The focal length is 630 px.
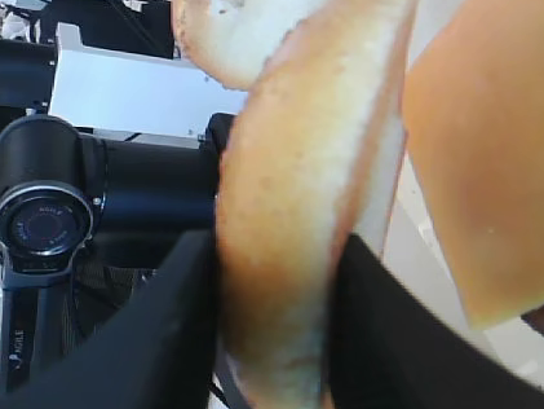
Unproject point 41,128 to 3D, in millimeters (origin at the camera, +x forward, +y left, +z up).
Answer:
(462, 169, 56)

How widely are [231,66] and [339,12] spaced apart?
8.21 inches

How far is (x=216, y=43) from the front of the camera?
305 millimetres

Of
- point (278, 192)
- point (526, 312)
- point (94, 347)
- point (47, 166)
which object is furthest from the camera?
point (47, 166)

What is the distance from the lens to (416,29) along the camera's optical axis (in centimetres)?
26.4

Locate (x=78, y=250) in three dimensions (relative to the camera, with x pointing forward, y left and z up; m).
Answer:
(0.443, 0.134, -0.031)

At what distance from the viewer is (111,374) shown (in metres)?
0.073

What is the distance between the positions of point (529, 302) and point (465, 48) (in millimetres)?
72

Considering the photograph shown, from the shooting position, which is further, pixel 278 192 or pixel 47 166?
pixel 47 166

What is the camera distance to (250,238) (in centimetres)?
10.5

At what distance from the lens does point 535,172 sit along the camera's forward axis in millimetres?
157

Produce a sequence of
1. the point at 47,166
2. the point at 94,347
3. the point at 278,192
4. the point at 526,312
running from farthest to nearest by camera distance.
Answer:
1. the point at 47,166
2. the point at 526,312
3. the point at 278,192
4. the point at 94,347

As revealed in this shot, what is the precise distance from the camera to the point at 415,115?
0.203 meters

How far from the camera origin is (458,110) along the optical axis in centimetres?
18.3

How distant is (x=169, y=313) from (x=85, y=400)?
0.023m

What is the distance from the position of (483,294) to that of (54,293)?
1.289ft

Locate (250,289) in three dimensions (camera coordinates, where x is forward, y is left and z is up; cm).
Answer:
(10.9, 0.4, -1.4)

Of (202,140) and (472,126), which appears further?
(202,140)

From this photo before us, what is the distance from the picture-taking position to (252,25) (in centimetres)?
30.3

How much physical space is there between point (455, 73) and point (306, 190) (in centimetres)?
10.4

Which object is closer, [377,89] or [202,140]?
[377,89]

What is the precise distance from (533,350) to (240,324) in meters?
0.144

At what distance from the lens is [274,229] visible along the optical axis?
0.335ft
